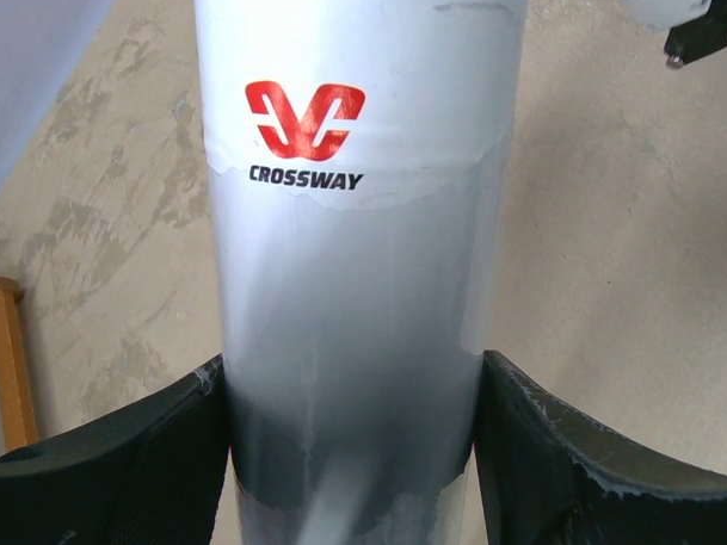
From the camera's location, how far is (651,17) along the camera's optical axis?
0.14 m

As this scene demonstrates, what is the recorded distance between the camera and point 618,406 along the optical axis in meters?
0.26

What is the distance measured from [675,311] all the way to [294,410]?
9.09 inches

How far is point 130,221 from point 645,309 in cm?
36.9

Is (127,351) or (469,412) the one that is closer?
(469,412)

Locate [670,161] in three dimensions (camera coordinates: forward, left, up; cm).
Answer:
(26.9, -16.7, 6.1)

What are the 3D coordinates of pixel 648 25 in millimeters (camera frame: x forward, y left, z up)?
(147, -85, 74)

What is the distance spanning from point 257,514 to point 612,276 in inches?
8.89

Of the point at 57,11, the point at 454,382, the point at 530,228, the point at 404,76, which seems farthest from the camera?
the point at 57,11

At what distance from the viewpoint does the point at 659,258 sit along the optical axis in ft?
0.86

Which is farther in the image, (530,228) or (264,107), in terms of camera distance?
(530,228)

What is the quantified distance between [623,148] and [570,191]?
1.48 inches

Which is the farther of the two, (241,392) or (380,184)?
(241,392)

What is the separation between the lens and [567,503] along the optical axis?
8.0 centimetres

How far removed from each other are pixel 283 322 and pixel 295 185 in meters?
0.03

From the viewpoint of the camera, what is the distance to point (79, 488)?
7.1cm

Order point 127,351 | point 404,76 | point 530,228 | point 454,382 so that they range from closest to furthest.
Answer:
point 404,76 < point 454,382 < point 530,228 < point 127,351

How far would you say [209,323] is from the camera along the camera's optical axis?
1.197ft

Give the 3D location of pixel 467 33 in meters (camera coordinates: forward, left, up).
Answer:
(0.084, -0.017, 0.040)

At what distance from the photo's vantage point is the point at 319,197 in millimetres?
90

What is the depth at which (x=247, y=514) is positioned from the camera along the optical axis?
0.12 metres

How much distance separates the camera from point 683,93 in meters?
0.27

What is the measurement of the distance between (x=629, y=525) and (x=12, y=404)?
0.44 metres
